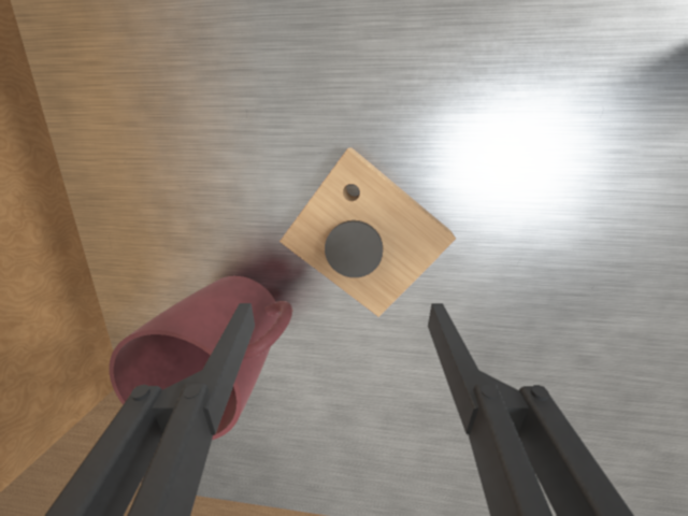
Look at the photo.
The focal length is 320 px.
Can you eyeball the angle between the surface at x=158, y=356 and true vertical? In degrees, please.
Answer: 4 degrees
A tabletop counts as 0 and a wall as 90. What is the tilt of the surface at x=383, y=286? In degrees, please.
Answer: 0 degrees
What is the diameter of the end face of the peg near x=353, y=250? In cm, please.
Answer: 5 centimetres
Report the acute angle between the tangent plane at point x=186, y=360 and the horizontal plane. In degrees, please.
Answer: 85 degrees
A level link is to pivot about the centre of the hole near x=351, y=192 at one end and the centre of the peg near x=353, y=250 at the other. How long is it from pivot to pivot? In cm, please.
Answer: 4 centimetres
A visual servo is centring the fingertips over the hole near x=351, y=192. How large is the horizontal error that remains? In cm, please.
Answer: 4 centimetres
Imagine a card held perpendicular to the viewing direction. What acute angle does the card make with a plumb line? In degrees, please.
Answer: 68 degrees
